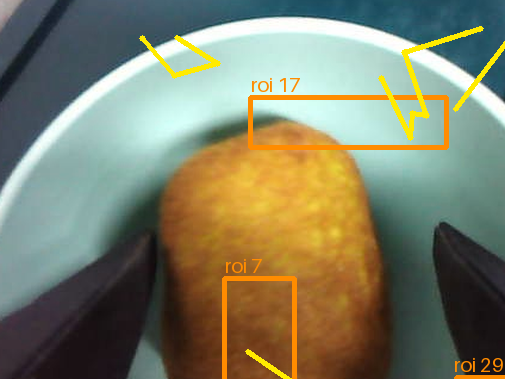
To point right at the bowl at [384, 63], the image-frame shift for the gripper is up.
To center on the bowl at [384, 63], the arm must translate right.
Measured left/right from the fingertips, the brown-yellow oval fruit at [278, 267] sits 0.2 inches left.
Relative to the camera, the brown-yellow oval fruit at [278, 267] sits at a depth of 4.5 inches.
